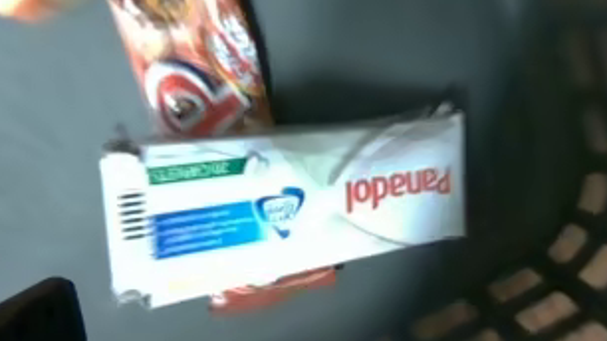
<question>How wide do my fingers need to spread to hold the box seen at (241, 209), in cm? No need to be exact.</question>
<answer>~5 centimeters.</answer>
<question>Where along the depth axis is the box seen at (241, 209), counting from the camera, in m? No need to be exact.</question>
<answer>~0.21 meters.</answer>
